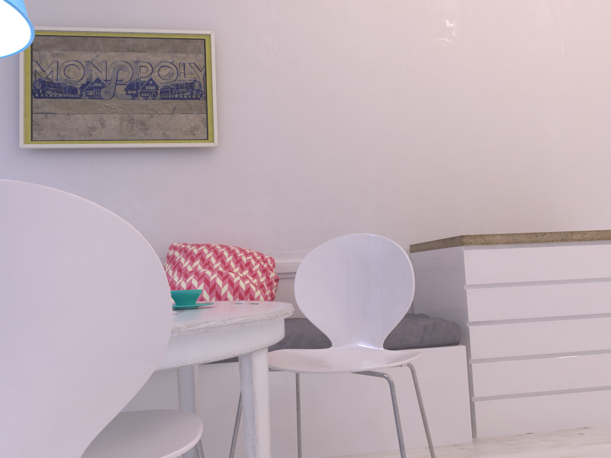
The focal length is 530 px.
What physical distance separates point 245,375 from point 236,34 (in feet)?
7.52

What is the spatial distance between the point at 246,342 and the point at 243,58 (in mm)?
2189

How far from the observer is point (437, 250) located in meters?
2.53

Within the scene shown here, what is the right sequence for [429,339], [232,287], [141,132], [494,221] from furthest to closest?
[494,221]
[141,132]
[232,287]
[429,339]

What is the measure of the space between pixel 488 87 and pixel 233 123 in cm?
151

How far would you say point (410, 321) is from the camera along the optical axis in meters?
2.17

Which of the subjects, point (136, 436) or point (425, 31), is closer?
point (136, 436)

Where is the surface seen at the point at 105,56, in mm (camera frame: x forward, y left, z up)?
(2726, 1031, 887)

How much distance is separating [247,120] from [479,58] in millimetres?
1423

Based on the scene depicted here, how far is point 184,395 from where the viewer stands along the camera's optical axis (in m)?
1.77

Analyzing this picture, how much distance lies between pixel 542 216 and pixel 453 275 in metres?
1.06

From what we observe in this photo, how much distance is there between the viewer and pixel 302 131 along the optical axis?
2.91m

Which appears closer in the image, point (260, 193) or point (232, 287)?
point (232, 287)

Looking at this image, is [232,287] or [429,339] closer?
[429,339]

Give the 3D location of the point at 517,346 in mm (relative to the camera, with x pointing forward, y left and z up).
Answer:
(2247, -898, -500)

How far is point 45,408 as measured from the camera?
0.69 m

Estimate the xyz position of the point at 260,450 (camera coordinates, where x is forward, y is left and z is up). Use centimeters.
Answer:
(109, 9, -46)

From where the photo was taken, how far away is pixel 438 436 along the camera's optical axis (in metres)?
2.11

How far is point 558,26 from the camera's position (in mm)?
3219

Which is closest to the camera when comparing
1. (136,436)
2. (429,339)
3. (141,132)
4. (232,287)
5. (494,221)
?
(136,436)

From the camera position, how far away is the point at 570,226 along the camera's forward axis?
3.10 meters

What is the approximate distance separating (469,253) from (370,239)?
24.3 inches

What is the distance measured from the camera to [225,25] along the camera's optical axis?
114 inches
